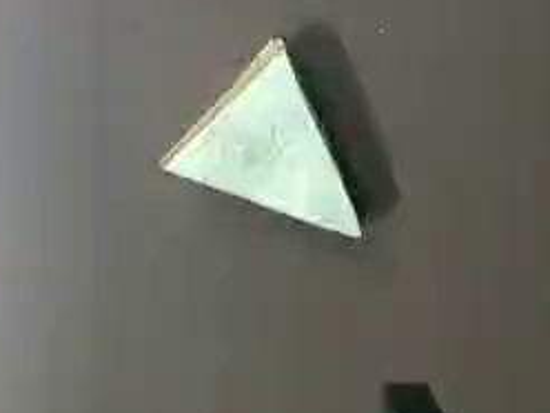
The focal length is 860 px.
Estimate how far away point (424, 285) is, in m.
0.635
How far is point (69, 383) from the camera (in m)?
0.647
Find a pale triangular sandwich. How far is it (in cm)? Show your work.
Position in the image: (260, 149)
Opposite edges: (218, 101), (360, 231)
Size in the image = sqrt((360 - 218)**2 + (231 - 101)**2) = 193 px
True size ~ 13.2 cm
Depth = focal length * true size / size in the image = 860 * 13.2 / 193 = 58.8 cm
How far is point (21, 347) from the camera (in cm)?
64.5
